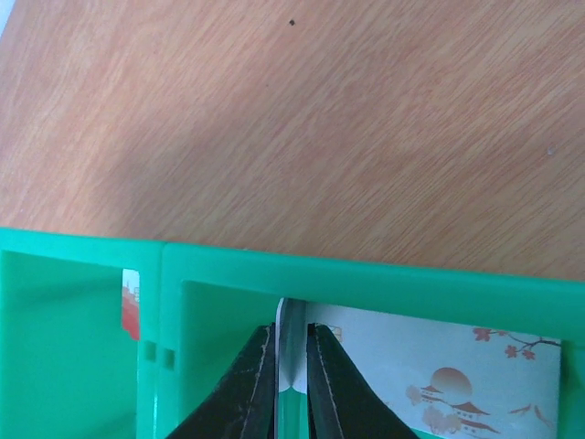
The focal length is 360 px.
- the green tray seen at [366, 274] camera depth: 3 inches
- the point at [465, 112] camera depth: 5 inches
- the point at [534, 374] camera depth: 4 inches
